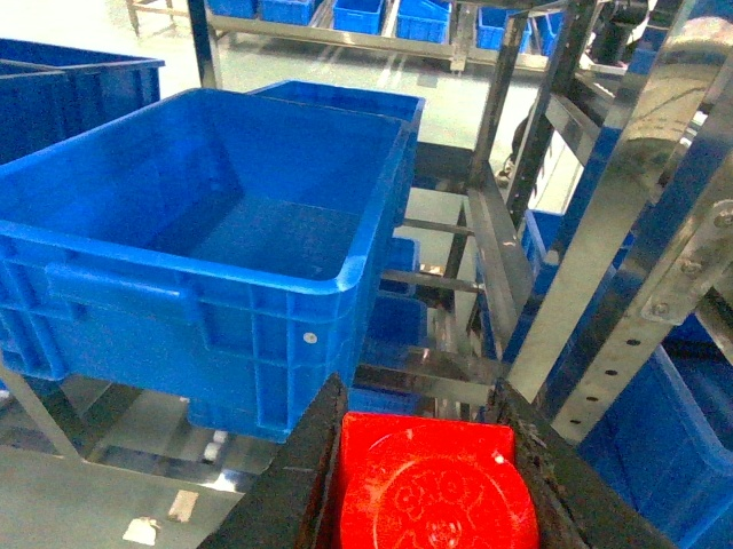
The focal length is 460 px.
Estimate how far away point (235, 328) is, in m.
0.322
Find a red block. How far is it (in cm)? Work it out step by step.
Position in the image: (432, 486)
Endpoints: (337, 480), (523, 480)
Size in the image = 523 − 337 = 186 px
Actual size ≈ 3.1 cm
Depth = focal length × actual size ÷ size in the image = 460 × 3.1 ÷ 186 = 7.7 cm
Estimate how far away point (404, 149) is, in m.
0.574
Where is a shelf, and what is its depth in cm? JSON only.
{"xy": [617, 228], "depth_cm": 32.8}
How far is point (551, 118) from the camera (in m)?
0.920
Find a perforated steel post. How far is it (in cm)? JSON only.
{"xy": [677, 296], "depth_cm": 39.8}
